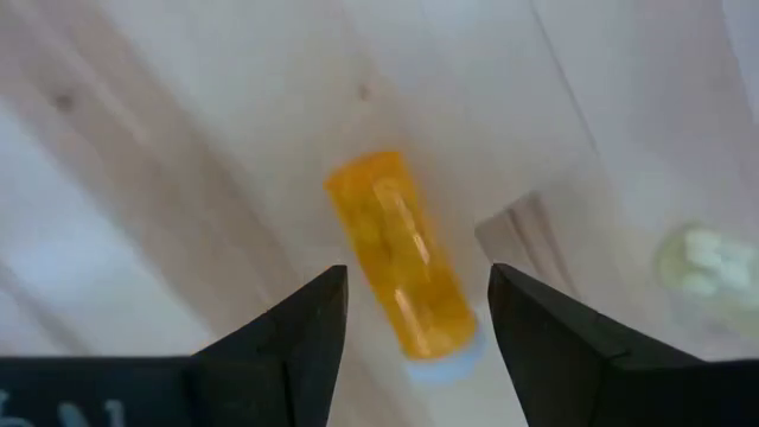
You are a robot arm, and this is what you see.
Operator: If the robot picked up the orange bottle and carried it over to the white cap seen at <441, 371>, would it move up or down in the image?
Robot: down
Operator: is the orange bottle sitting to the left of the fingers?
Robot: yes
